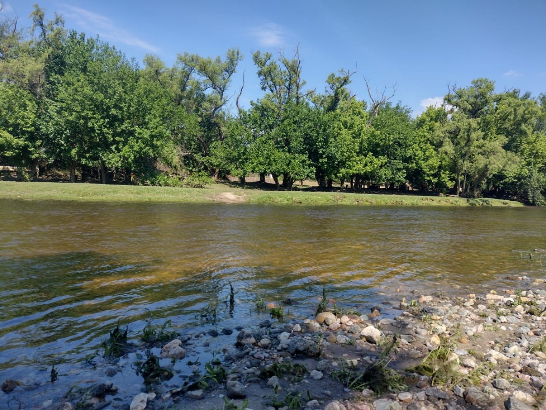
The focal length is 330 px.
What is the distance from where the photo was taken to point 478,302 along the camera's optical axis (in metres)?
8.40

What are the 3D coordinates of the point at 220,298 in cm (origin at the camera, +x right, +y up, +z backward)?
(-134, -236, -841)

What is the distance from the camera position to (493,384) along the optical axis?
4.58 m

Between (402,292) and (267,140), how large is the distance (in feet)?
139

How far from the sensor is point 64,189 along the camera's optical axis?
113ft

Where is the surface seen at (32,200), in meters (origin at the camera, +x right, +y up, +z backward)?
(-20.89, 0.36, -28.75)

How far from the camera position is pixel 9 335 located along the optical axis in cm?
595

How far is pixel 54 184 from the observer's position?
1400 inches

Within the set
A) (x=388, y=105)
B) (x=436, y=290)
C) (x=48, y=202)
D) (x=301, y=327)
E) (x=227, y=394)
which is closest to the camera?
(x=227, y=394)

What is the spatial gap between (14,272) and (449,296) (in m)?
12.4

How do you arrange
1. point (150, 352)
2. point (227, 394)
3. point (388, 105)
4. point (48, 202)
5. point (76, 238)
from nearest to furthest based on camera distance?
point (227, 394) < point (150, 352) < point (76, 238) < point (48, 202) < point (388, 105)

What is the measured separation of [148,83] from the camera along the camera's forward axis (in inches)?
1890

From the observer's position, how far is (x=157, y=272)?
10367 mm

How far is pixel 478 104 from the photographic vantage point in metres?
57.6

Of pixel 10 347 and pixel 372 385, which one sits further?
pixel 10 347

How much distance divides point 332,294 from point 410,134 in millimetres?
52962

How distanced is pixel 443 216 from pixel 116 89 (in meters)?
39.5

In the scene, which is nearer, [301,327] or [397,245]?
[301,327]

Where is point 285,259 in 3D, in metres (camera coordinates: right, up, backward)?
(0.47, -2.11, -12.84)

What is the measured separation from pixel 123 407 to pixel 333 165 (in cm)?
4893

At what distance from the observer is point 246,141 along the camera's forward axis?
50656 millimetres

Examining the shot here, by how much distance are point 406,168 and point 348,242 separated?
45077 millimetres

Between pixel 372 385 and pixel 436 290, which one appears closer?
pixel 372 385
